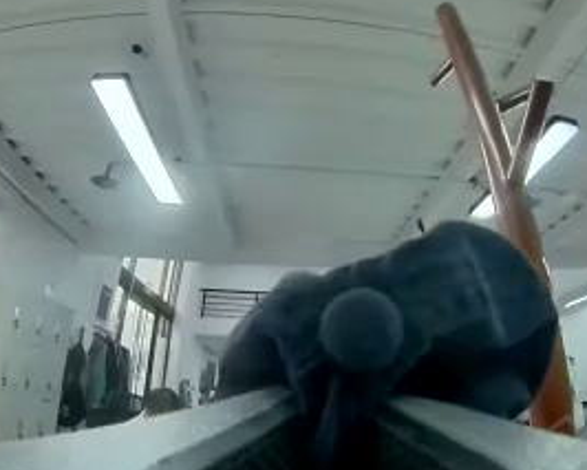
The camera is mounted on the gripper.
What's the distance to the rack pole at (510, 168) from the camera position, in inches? 9 in
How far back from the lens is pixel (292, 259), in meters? 3.79 m
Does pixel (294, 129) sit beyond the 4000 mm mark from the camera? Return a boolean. False
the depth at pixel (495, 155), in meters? 0.26 m
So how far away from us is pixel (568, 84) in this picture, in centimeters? 155 cm
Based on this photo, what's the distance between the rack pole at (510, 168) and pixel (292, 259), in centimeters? 357 cm
